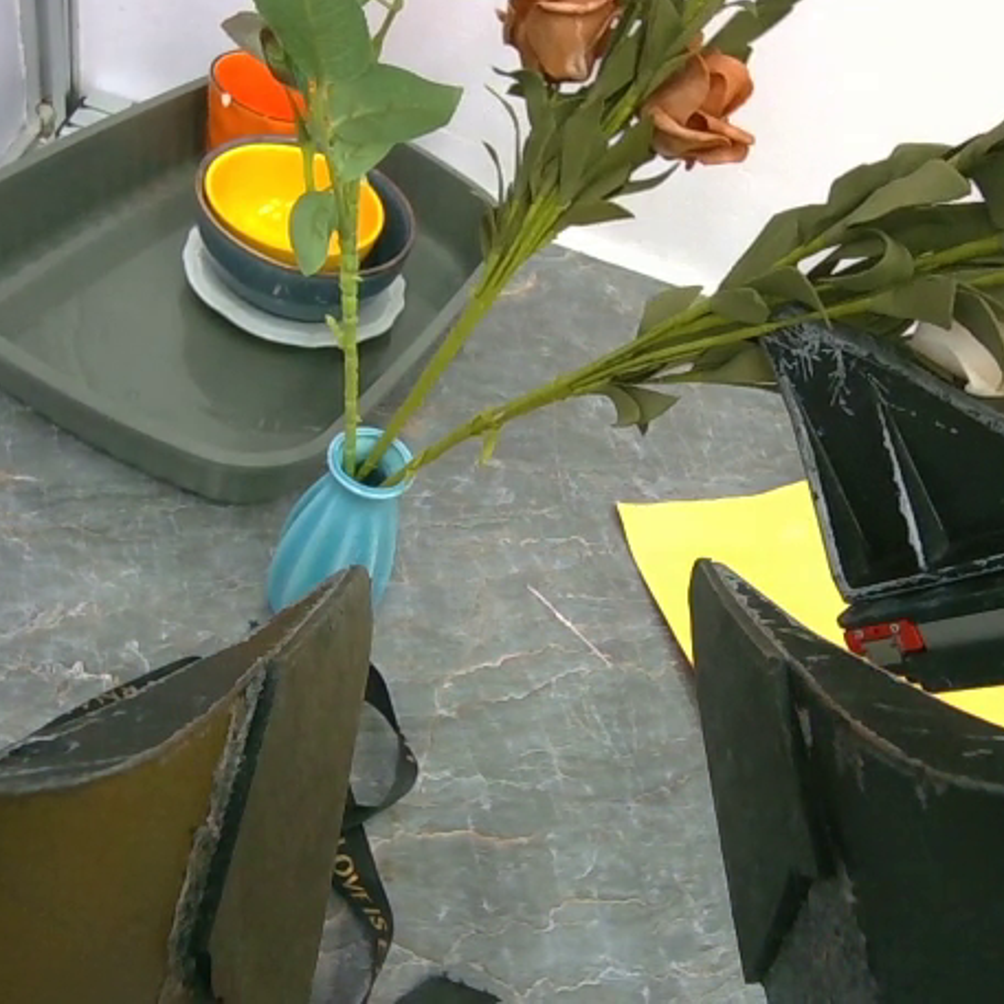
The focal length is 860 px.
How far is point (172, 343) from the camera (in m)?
0.536
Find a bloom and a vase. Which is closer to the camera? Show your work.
Bloom: at (559, 20), depth: about 30.2 cm
Vase: at (343, 521), depth: about 38.1 cm
Comparison: 30.2 < 38.1
Closer: bloom
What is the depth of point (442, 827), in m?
0.415
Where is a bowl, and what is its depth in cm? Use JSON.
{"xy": [251, 179], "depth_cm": 56.2}
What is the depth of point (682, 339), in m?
0.253
